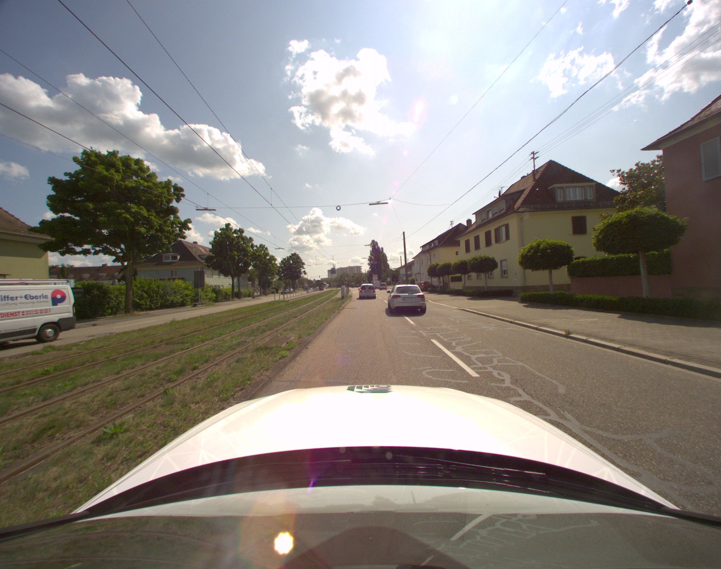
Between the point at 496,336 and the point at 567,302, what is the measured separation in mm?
7485

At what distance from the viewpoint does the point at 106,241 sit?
1918 centimetres

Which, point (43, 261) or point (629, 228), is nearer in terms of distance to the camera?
point (629, 228)

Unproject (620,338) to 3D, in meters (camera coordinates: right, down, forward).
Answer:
(5.91, 1.28, 6.26)

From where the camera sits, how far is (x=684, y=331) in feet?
21.2

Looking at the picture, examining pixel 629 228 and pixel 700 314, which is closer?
pixel 700 314

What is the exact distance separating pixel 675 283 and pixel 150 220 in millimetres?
29657

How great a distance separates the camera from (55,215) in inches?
758

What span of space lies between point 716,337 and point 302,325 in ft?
36.2

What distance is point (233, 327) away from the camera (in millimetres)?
11140

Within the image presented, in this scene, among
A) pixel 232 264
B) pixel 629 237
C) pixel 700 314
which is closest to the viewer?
pixel 700 314

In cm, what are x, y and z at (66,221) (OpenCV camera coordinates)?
(-1916, -392, 1729)

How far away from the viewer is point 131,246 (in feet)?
65.2

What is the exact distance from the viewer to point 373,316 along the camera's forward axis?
1274 centimetres

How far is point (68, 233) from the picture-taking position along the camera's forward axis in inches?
698

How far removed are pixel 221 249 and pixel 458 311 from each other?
39.9 meters

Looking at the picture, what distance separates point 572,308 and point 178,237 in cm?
3015

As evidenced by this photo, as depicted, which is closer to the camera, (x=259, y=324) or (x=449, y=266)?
(x=259, y=324)

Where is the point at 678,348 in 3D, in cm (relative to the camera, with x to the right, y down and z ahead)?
(612, 127, 528)

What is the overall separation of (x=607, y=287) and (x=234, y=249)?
44.5 m

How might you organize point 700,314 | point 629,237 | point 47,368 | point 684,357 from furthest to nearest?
1. point 629,237
2. point 700,314
3. point 47,368
4. point 684,357

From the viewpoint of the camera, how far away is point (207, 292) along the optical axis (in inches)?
1359

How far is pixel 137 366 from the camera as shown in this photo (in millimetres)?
5807
